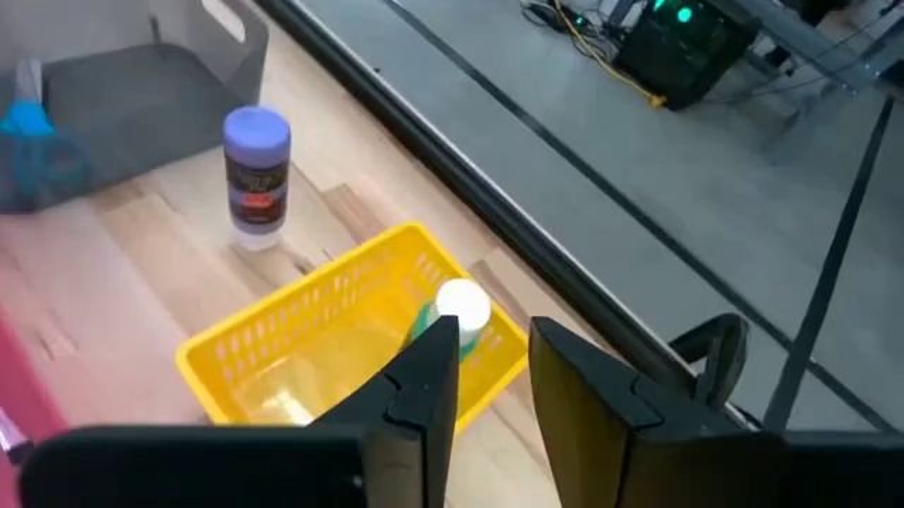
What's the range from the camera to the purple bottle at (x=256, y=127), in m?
Roughly 0.239 m from the viewpoint.
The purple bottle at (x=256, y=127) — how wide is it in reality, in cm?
I'd estimate 3.2 cm.
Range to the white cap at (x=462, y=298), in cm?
The depth is 21.8 cm.
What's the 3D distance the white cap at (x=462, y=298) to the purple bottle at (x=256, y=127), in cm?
I get 14.0 cm.
